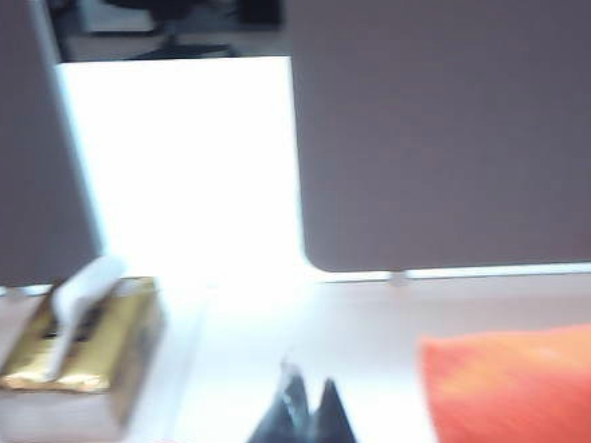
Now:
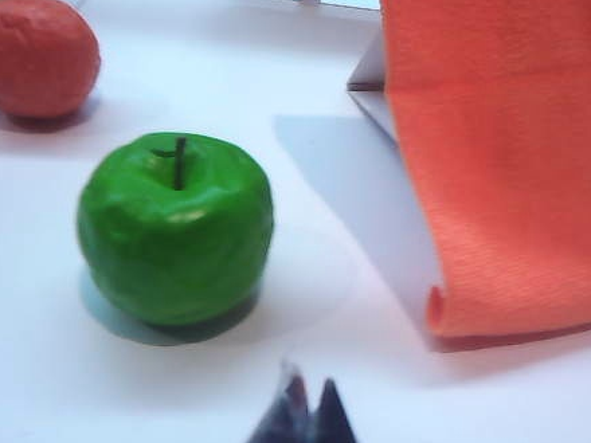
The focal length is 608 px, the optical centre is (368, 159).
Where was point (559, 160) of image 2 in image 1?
out of view
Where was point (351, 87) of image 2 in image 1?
hidden
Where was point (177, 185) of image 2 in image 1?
out of view
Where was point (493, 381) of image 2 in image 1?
out of view
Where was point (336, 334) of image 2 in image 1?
out of view
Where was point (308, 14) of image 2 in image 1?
[398, 301]
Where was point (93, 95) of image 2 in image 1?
out of view
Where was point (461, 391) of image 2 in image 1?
out of view
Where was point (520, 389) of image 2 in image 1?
out of view
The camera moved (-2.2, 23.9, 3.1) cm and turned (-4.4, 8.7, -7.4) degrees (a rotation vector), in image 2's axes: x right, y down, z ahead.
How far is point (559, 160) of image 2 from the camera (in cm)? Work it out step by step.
In image 1: out of view, so can't triangulate
Depth: about 29.6 cm
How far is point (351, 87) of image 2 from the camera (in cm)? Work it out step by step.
In image 1: hidden, so can't triangulate
Depth: about 47.9 cm
